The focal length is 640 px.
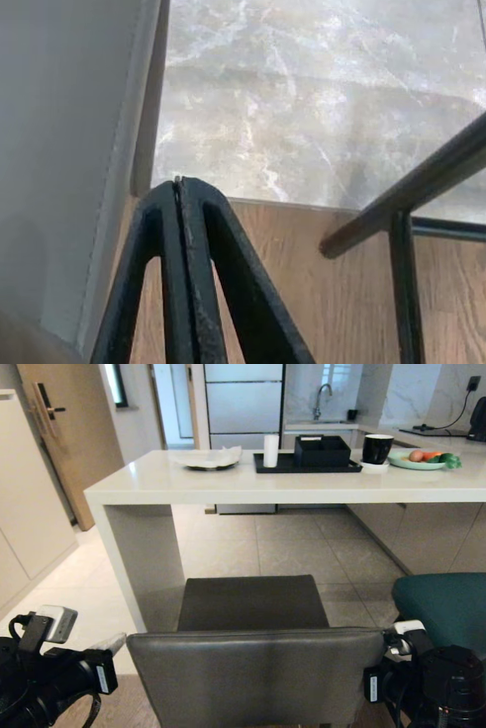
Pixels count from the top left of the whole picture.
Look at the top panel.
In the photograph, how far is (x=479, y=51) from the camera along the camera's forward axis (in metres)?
1.100

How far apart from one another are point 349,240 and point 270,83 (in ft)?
0.992

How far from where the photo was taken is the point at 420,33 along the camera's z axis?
3.598 feet

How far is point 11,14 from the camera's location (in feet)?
0.840

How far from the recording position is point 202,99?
970mm

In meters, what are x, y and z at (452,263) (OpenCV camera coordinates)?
(0.272, 0.111, 0.914)

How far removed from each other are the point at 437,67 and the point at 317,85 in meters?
0.194

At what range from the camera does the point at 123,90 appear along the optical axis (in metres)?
0.252

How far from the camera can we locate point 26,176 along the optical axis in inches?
8.87

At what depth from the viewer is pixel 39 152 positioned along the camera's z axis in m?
0.231

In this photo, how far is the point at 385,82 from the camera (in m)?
1.039

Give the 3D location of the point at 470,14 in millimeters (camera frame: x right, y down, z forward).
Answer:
(356, -268, 1135)

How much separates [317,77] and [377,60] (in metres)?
0.103

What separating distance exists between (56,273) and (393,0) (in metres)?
1.014

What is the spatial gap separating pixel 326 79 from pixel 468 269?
341 mm

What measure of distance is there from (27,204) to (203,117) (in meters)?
0.742

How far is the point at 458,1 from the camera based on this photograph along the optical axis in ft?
3.759

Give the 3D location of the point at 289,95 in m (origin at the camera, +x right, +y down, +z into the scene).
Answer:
(0.063, -0.128, 0.999)
